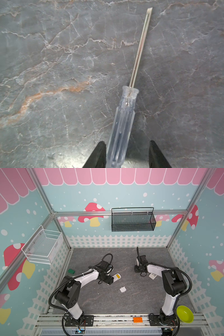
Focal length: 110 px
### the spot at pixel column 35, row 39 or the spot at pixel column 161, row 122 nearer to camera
The spot at pixel column 161, row 122, I think.

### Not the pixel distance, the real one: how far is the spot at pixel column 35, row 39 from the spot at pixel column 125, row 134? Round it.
About 5 in, straight-line.

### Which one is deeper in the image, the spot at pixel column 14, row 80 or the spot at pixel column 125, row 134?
The spot at pixel column 14, row 80, it's more distant.

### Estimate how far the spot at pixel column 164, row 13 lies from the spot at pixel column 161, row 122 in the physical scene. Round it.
About 4 in apart.

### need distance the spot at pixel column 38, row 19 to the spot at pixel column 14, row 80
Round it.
My estimate is 3 in.

